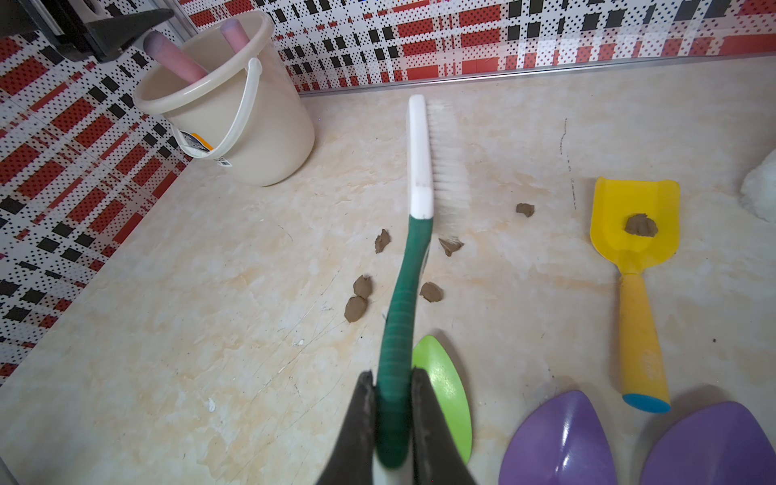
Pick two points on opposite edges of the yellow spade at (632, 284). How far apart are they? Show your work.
True span: about 20.1 cm
Edge pixels: (628, 403), (637, 181)
Apparent span = sqrt((637 - 628)^2 + (403 - 181)^2) = 222 px
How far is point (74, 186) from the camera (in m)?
0.502
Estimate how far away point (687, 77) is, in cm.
35.4
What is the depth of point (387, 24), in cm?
51.2
